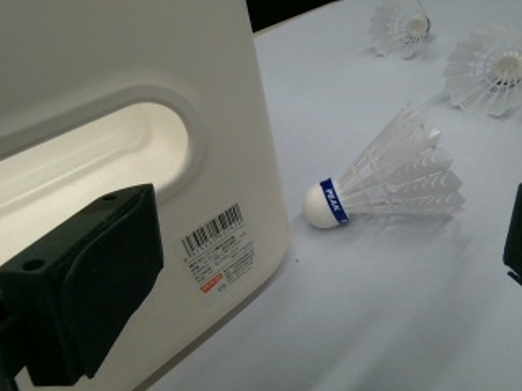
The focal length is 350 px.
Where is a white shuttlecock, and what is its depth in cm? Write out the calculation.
Location: (491, 69)
Edge pixels: (491, 26), (491, 114)
Span in pixels = 114 - 26 = 88 px
Actual span ≈ 6.3 cm
Distance from the camera = focal length × actual span / span in pixels = 350 × 6.3 / 88 = 25.1 cm
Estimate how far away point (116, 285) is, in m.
0.07
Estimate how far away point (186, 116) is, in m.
0.10
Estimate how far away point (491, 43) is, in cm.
26.1
